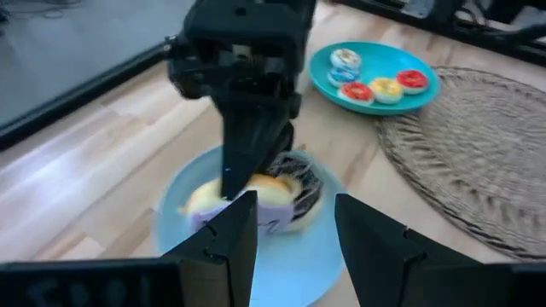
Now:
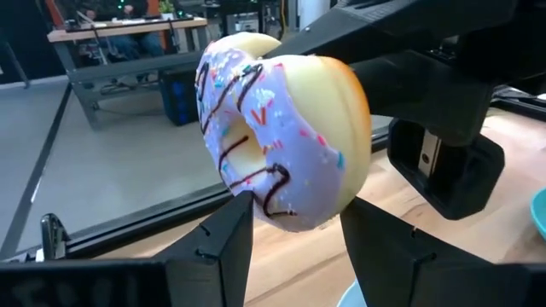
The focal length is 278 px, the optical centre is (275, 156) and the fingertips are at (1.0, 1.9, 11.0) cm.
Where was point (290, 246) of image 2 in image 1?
[123, 147]
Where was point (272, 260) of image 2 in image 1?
[111, 162]
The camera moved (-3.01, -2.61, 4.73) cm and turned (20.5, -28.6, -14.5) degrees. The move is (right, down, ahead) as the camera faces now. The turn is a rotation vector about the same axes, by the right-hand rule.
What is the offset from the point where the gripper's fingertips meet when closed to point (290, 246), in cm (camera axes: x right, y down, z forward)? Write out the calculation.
Match in image 1: (123, 147)
Lens distortion: small
Without the rotation = (123, 147) rotated by (-20.5, 28.6, 14.5) degrees = (266, 227)
Parallax in x = 266 − 290 = -24 px
Pixels from centre = 266 − 275 = -9 px
Depth = (focal length × move right − pixels from centre × move ahead) ÷ parallax = (278 × (-3.01) − (-9) × 4.73) ÷ (-24) = (-836.78 − (-42.57)) ÷ (-24) = -794.21 ÷ (-24) = 33.1 cm
Right of the camera = (x − centre x) × depth ÷ focal length = (290 − 275) × 33.1 ÷ 278 = 1.8 cm
Down from the camera = (y − centre y) × depth ÷ focal length = (246 − 156) × 33.1 ÷ 278 = 10.7 cm
From the fingertips = (right, down, depth) − fingertips = (1.8, 10.7, 33.1) − (1.0, 1.9, 11.0) = (0.8, 8.8, 22.1) cm
If I closed now, would that point be between the fingertips? no
